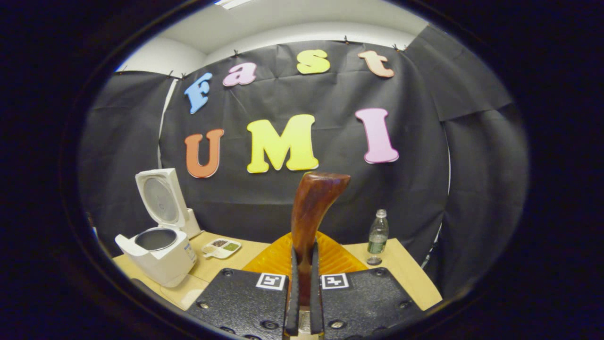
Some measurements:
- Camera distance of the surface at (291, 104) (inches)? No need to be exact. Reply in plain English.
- In this image, the depth of the surface at (291, 104) is roughly 28 in.
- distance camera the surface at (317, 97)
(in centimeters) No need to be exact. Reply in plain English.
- The surface at (317, 97) appears at a camera distance of 69 cm.
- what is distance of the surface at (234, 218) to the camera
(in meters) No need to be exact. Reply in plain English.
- Seen from the camera, the surface at (234, 218) lies at a depth of 0.72 m.
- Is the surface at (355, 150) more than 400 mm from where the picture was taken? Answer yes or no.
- Yes.
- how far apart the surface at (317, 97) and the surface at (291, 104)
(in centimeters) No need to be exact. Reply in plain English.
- In the real scene, the surface at (317, 97) and the surface at (291, 104) are separated by 14 cm, point to point.
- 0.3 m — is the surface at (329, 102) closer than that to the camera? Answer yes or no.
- No.
